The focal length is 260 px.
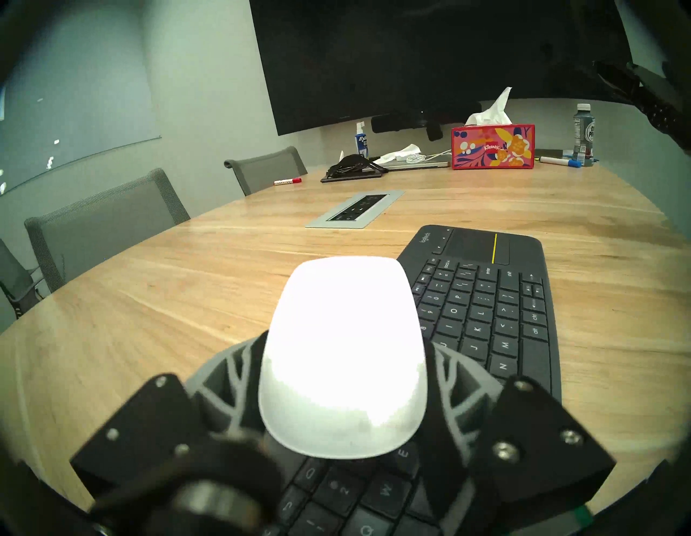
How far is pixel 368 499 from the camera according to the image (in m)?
0.092

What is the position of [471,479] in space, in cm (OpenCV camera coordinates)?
(2.8, 4.7, 5.0)

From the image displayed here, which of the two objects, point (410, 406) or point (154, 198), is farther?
point (154, 198)

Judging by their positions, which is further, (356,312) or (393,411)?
(356,312)

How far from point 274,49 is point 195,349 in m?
1.540

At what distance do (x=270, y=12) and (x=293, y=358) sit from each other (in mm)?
1680

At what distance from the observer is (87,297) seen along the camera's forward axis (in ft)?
1.210

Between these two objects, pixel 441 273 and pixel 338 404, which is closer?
pixel 338 404

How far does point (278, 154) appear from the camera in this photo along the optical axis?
1.234 m

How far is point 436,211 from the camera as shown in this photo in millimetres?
447

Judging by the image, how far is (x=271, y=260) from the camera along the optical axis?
0.373 m

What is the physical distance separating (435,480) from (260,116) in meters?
1.897

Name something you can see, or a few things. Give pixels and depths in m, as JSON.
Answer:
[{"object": "keyboard", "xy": [485, 298], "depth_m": 0.194}, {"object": "mouse", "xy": [344, 358], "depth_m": 0.095}]

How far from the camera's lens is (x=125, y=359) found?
0.219 meters

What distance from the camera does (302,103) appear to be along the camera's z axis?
1.270 meters

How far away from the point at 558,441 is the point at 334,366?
7.0 centimetres

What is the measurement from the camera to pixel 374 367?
0.093 metres

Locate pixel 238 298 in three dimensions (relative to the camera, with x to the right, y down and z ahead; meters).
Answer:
(-0.120, 0.036, 0.290)
